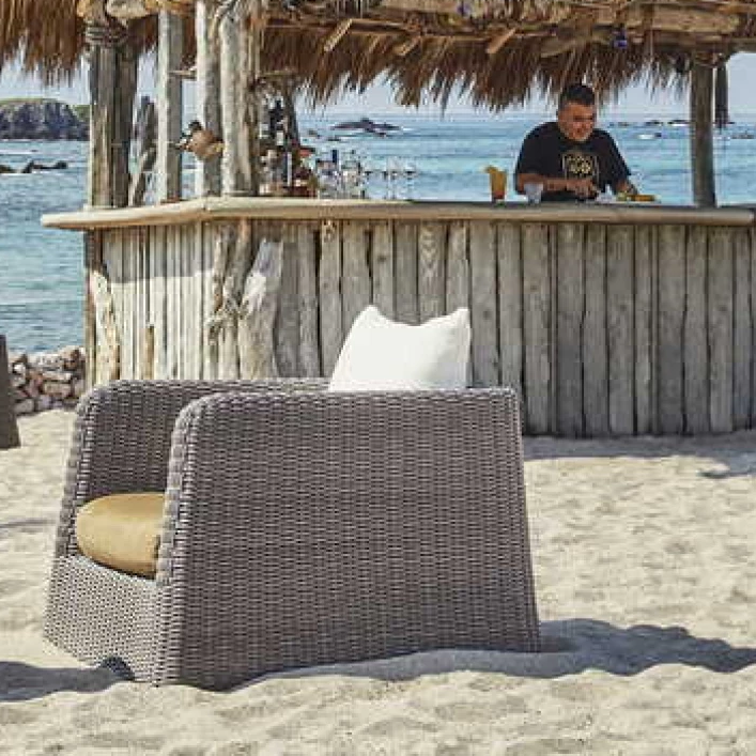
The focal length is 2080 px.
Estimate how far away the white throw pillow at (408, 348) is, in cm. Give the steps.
Edge pixels: (339, 350), (471, 350)
Actual size ~ 31.7 cm
Size in pixels = 471 - 339 = 132 px
Depth = focal length * actual size / size in pixels = 2080 * 31.7 / 132 = 499.5 cm
